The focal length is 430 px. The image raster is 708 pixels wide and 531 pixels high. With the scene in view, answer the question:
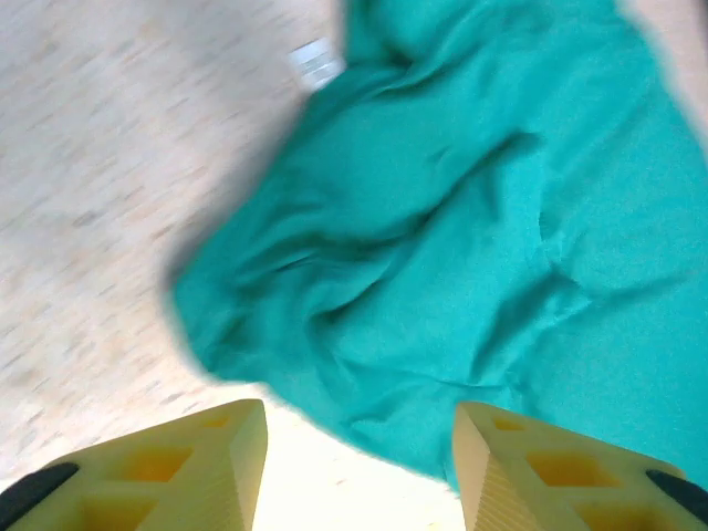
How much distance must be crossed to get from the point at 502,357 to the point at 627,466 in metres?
0.217

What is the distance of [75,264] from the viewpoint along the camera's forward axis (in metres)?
0.156

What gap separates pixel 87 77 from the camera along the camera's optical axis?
0.514 ft

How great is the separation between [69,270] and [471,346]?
20.8cm

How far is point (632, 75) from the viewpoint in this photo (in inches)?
12.39

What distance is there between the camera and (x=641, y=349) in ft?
1.100

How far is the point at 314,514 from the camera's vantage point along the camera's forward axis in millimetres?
215

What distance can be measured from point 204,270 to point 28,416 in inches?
3.09

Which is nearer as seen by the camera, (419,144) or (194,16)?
(194,16)

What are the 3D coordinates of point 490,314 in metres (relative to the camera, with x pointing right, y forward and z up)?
(0.085, 0.269, -0.031)

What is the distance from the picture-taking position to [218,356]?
0.598 ft

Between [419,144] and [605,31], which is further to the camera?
[605,31]

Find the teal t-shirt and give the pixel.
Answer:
(465, 220)

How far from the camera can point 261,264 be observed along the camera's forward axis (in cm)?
19.2

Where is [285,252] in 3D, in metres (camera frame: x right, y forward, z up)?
(-0.031, 0.198, 0.006)

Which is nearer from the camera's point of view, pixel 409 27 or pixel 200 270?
pixel 200 270

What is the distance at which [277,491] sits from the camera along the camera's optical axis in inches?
7.99

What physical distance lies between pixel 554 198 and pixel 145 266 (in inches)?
10.24
